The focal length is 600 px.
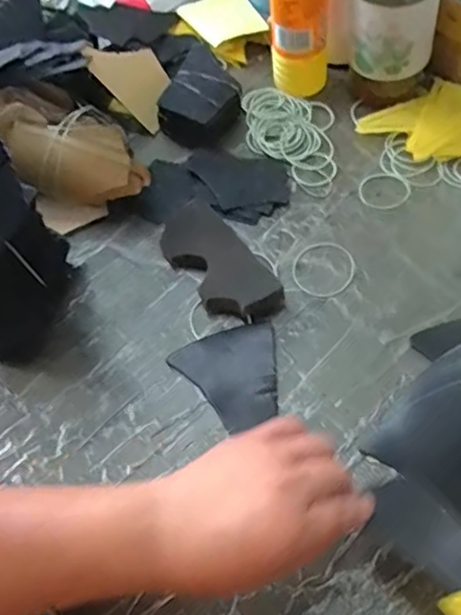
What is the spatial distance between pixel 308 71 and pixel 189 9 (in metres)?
0.171

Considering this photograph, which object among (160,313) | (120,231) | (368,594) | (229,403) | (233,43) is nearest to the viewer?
(368,594)

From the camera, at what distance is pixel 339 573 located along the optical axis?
0.376m

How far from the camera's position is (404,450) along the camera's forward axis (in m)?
0.414

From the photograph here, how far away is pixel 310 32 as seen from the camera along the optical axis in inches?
22.45

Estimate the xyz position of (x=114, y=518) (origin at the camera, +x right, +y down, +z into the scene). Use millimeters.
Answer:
(-61, 112, 317)

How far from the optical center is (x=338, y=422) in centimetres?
43.6

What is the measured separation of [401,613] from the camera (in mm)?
358

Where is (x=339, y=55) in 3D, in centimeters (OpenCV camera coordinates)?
(11.0, -25.0, 61.3)

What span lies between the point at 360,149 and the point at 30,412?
375 mm

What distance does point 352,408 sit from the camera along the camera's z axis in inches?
17.35

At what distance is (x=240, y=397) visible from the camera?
17.82 inches

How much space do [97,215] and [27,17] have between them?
180 millimetres

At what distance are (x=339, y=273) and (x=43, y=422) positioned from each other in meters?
0.264

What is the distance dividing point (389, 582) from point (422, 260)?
26.2 cm

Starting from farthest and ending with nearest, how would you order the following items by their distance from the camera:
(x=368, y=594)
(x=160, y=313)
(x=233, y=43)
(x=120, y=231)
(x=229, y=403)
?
1. (x=233, y=43)
2. (x=120, y=231)
3. (x=160, y=313)
4. (x=229, y=403)
5. (x=368, y=594)

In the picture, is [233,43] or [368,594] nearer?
[368,594]

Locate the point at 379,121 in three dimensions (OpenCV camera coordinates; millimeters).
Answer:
(144, -177, 582)

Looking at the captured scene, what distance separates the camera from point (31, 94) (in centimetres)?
52.8

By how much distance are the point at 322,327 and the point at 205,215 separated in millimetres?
151

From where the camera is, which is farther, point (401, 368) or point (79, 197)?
point (79, 197)

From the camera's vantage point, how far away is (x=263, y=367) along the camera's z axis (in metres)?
0.464

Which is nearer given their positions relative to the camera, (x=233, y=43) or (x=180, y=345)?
(x=180, y=345)
